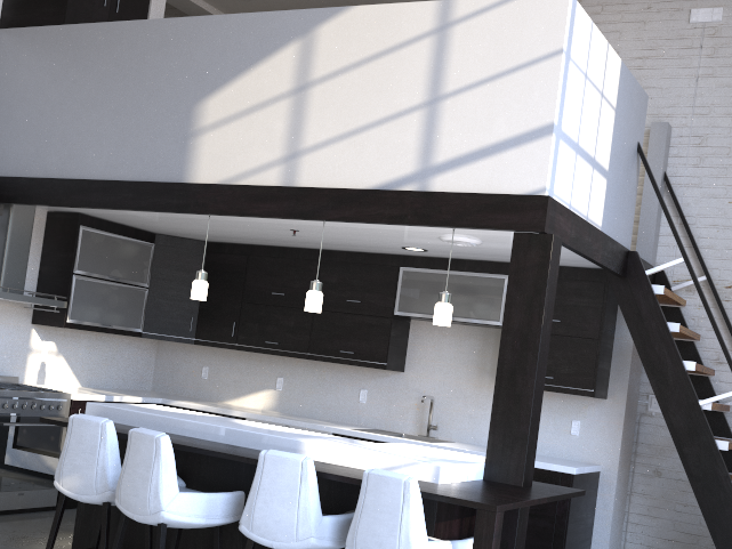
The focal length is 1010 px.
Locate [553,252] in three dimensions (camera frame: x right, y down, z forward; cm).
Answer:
(98, -11, 534)

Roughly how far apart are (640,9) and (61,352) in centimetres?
542

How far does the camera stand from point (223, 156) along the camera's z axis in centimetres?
640

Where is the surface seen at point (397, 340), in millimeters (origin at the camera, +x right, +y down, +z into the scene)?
(253, 528, 8034)

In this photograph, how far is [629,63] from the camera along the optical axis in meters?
8.09

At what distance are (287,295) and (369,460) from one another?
3.56 meters

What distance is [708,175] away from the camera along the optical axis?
7682 mm

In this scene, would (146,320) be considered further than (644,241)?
Yes

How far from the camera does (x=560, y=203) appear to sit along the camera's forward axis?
552 cm

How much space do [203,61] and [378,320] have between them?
2504mm

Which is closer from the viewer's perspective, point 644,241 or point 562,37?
point 562,37

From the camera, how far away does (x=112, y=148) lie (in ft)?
22.5

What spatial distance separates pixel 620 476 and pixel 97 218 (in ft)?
14.8

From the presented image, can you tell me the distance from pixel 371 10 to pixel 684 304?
3247 millimetres

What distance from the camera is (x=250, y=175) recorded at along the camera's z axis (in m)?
6.29

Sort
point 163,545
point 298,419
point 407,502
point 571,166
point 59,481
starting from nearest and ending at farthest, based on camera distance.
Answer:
point 407,502 < point 163,545 < point 59,481 < point 571,166 < point 298,419

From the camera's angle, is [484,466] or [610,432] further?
[610,432]

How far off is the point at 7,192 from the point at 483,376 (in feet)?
12.4

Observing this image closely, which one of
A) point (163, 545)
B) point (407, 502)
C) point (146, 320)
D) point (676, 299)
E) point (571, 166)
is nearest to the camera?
point (407, 502)

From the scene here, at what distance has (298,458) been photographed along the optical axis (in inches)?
181

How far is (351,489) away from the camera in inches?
198

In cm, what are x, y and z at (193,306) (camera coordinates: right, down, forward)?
(-150, 28, 880)

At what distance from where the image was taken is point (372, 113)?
5.94 metres
